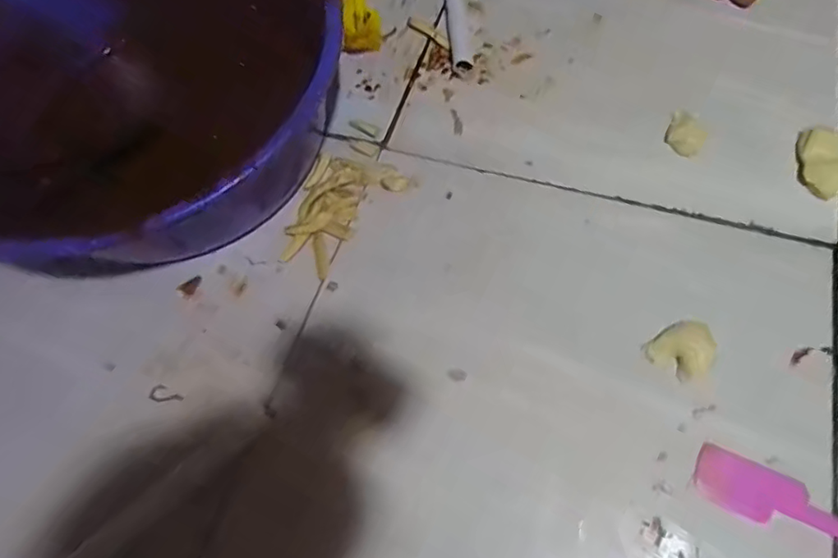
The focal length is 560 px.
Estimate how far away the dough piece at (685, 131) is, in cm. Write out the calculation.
Edges: (694, 117), (676, 153)
Physical size ≈ 4.5 cm
Apparent size = √((694 - 676)² + (153 - 117)²) = 40 px
Distance = focal length × physical size / apparent size = 560 × 4.5 / 40 = 63.0 cm
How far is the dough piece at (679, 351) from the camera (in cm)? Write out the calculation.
Edges: (642, 349), (716, 349)
Physical size ≈ 6.8 cm
Apparent size = 716 - 642 = 74 px
Distance = focal length × physical size / apparent size = 560 × 6.8 / 74 = 51.5 cm
